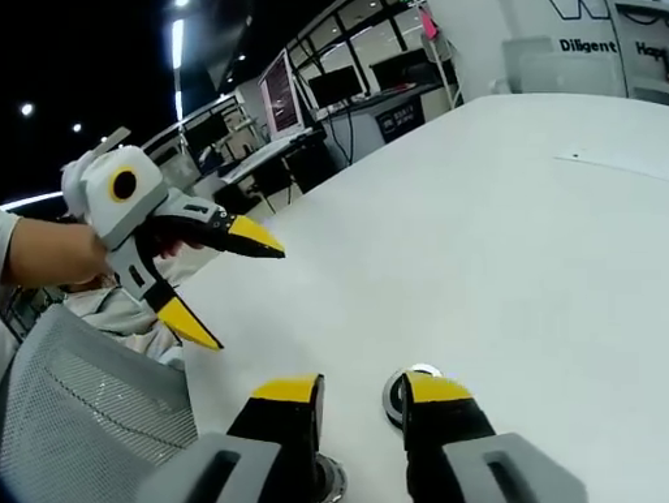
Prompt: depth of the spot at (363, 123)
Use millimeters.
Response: roughly 1916 mm

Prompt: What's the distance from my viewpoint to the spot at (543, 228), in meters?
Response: roughly 0.218 m

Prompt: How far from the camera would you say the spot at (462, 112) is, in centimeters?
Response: roughly 70.2 cm

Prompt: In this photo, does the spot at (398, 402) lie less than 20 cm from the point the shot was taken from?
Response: yes

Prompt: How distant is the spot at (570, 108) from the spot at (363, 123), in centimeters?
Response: roughly 165.0 cm

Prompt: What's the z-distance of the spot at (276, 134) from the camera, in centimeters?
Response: roughly 85.7 cm

